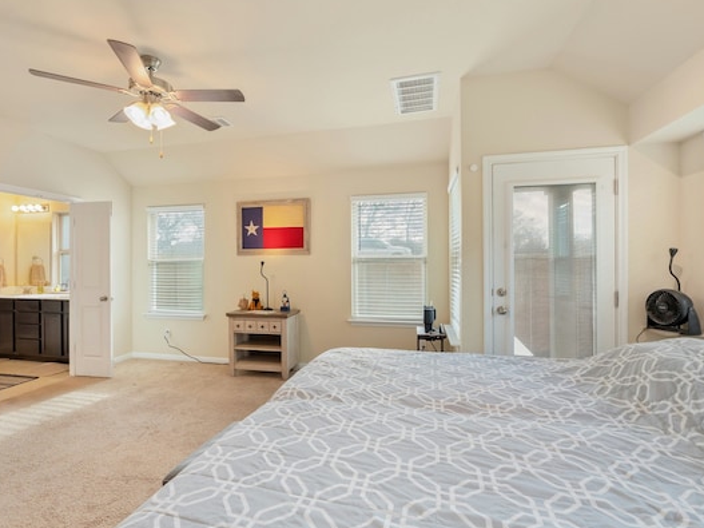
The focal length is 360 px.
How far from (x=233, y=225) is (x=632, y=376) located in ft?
14.2

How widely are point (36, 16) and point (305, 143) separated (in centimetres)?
244

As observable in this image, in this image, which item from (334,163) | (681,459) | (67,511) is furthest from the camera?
(334,163)

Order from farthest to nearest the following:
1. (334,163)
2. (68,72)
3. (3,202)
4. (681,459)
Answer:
(3,202)
(334,163)
(68,72)
(681,459)

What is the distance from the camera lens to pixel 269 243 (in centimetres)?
462

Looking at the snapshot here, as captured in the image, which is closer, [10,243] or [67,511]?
[67,511]

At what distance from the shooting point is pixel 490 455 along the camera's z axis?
1.13 metres

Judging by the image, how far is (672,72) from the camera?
7.58 feet

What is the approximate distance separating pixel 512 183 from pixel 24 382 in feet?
17.8

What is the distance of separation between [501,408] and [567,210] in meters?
1.95

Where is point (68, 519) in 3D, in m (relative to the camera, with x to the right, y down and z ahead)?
(-1.48, 1.33, 1.76)

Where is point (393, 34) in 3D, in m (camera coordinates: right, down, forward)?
(0.26, -1.48, 2.33)

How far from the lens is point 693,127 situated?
2404 mm

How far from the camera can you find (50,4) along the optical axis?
193 centimetres

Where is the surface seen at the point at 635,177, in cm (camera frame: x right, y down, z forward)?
(205, -63, 274)

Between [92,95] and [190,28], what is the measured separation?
1476mm

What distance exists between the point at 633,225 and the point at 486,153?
1.17 metres

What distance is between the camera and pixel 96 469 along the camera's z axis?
219cm

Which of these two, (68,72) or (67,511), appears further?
(68,72)

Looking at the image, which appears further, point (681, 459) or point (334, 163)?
point (334, 163)

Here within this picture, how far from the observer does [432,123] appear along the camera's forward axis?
12.2ft

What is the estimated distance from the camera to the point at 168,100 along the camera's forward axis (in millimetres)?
2454

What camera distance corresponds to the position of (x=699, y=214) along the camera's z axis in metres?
2.52
